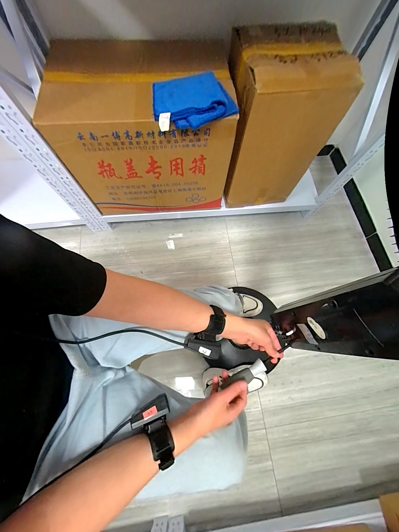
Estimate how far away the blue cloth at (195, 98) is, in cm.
56.8
